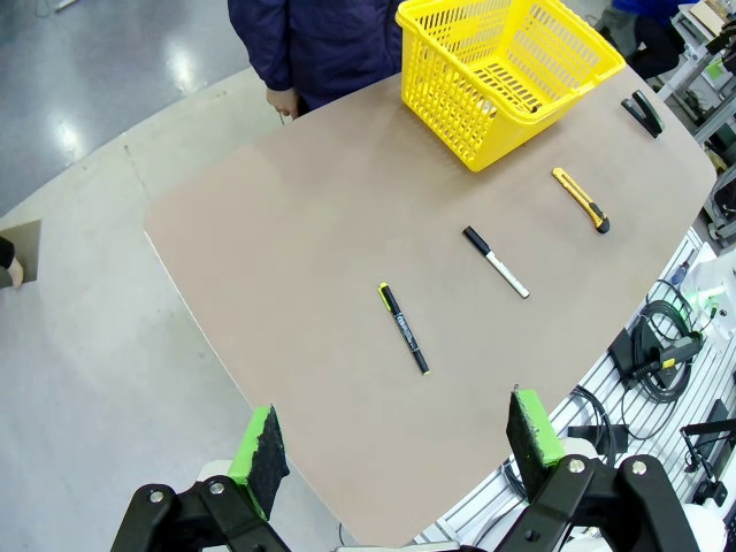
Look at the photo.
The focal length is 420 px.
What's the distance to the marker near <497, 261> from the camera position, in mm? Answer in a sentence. The range from the camera to the marker near <497, 261> is 594 millimetres.
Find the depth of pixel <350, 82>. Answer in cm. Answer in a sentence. Pixel <350, 82> sits 79.4 centimetres from the camera.
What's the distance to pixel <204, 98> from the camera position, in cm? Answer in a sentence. Pixel <204, 98> sits 170.1 centimetres from the camera.
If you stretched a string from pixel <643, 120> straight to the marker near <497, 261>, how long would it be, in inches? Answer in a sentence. Measured in 3D, the distance from pixel <643, 120> to the marker near <497, 261> is 23.8 inches.
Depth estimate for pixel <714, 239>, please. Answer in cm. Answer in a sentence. Seen from the camera, pixel <714, 239> lies at a depth of 185.8 centimetres.
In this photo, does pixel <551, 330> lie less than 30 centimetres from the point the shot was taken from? nope
